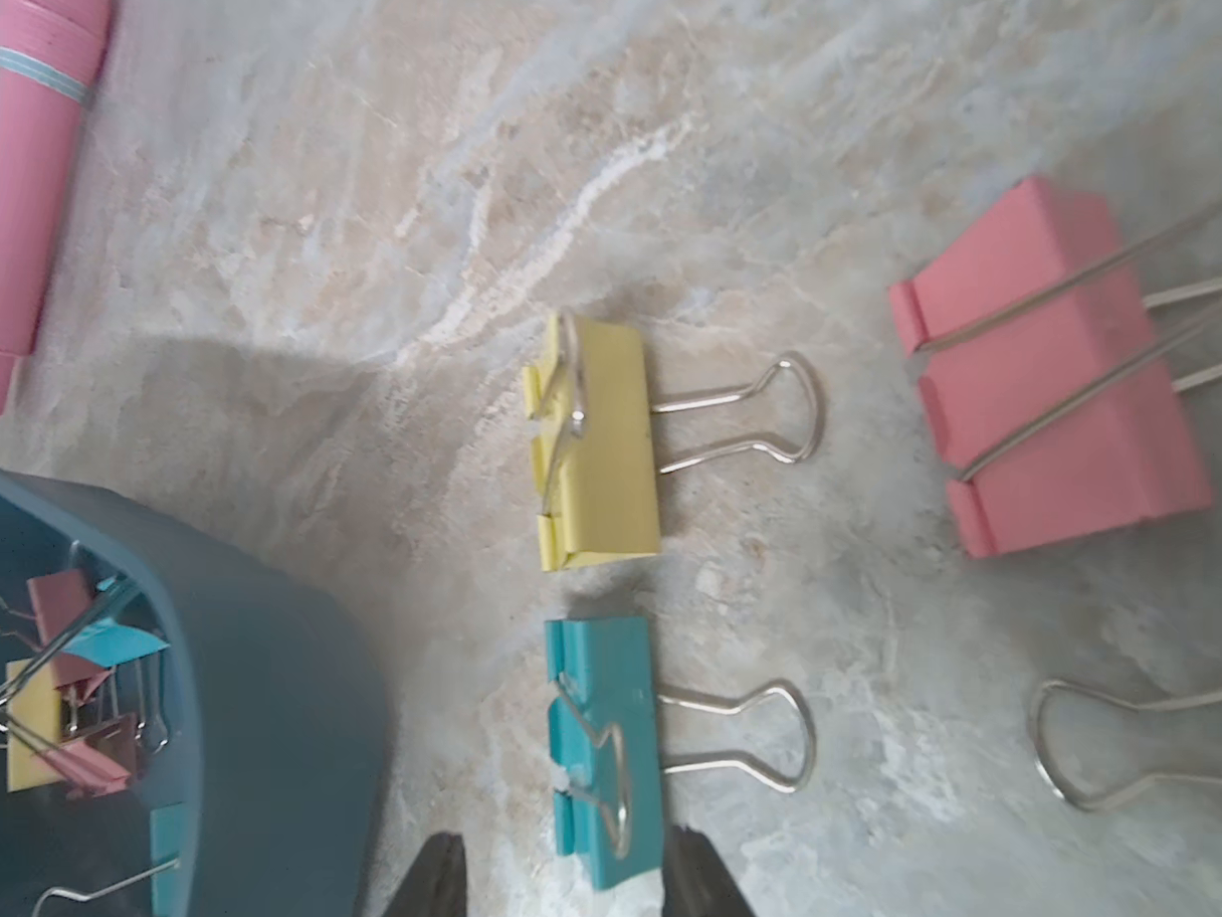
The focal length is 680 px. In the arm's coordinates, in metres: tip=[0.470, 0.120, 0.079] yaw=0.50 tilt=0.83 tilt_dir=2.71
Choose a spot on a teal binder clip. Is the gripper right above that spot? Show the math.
Teal binder clip: pixel (608, 805)
Going straight down, the gripper lands at: (725, 771)
Offset right in the picture ~ -0.019 m
Offset up in the picture ~ -0.006 m
Picture right, in the arm's axes = (cos(yaw), sin(yaw)) = (cos(0.50), sin(0.50)) = (0.878, 0.479)
Picture up, in the arm's axes = (-sin(yaw), cos(yaw)) = (-0.479, 0.878)
Move = offset right * picture right + offset up * picture up = -0.019 * (0.878, 0.479) + (-0.006) * (-0.479, 0.878) = (-0.014, -0.014) m
Target = tip + move = (0.470, 0.120) + (-0.014, -0.014) = (0.456, 0.106) m
Length of the move = sqrt((-0.014)**2 + (-0.014)**2) = 0.01980 m
Lined up (within 0.02 m)? 0.01980 < 0.02, so yes
